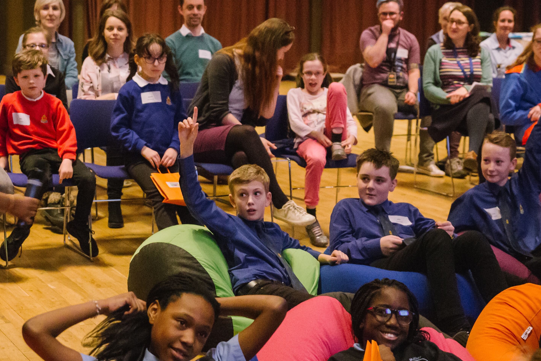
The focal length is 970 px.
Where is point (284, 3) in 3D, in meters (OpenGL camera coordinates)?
(0.18, 2.33, -12.74)

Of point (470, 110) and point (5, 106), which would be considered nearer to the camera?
point (5, 106)

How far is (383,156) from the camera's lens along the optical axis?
4.24m

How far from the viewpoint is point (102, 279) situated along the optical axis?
194 inches

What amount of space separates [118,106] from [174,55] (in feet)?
3.95

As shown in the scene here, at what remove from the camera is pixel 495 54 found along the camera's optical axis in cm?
789

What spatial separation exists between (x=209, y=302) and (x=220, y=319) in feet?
1.90

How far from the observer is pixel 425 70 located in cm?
728

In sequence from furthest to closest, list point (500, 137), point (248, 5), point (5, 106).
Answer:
1. point (248, 5)
2. point (5, 106)
3. point (500, 137)

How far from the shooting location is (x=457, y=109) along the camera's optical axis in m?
7.13

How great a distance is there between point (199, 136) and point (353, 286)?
1.95 metres

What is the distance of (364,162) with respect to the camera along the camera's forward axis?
14.0 ft

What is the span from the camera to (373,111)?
7.15 m

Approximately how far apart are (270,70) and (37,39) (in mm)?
1702

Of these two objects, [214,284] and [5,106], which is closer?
[214,284]

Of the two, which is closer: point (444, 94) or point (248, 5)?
point (444, 94)

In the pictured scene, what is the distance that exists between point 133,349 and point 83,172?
8.80ft

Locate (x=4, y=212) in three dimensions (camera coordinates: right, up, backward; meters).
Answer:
(-0.74, -0.09, -2.67)

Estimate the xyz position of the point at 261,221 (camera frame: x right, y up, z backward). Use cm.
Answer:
(-4, -17, -398)

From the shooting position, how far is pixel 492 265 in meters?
3.93

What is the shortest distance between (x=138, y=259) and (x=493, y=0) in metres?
10.9

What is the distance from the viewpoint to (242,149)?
5.48 metres

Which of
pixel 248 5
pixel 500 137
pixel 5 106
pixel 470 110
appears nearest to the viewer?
pixel 500 137
